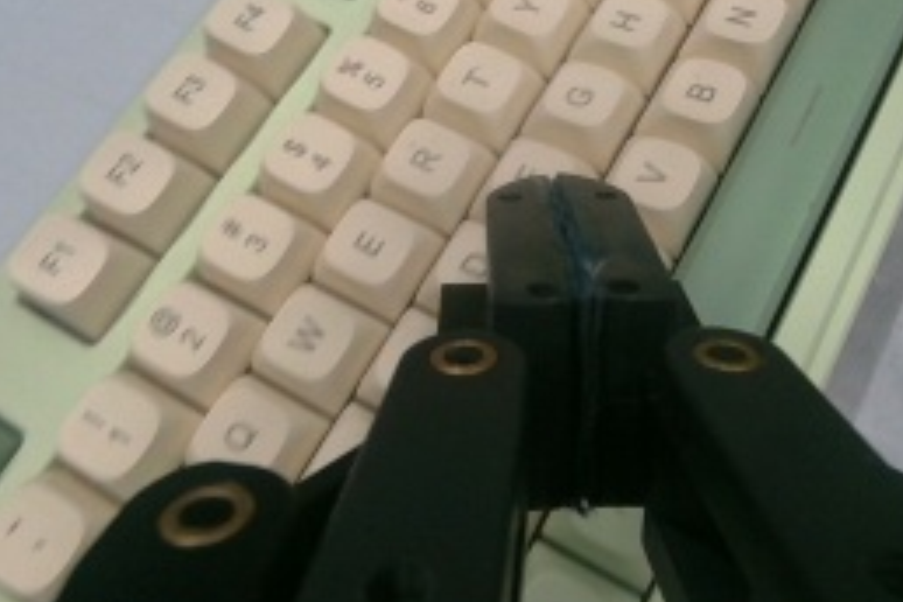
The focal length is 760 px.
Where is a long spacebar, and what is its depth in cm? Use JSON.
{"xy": [771, 201], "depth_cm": 12.6}
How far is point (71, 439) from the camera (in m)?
0.119
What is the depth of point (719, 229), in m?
0.126
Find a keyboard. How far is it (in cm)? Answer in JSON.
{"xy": [687, 36], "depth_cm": 14.5}
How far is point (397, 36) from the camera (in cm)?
14.5
